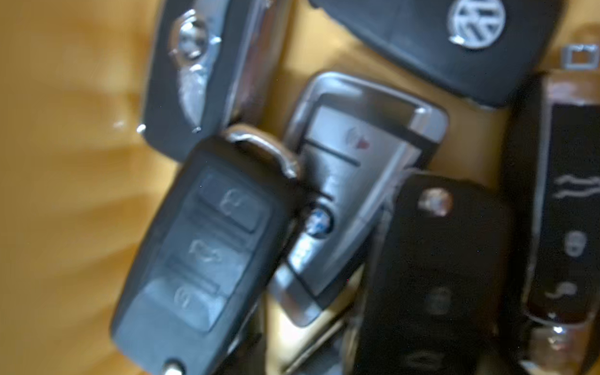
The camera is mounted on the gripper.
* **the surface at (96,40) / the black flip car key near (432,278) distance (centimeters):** 10
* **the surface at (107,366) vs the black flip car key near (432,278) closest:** black flip car key near (432,278)
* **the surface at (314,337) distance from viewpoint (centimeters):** 11
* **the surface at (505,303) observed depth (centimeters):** 8
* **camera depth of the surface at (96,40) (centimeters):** 9
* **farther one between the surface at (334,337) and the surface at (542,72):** surface at (334,337)
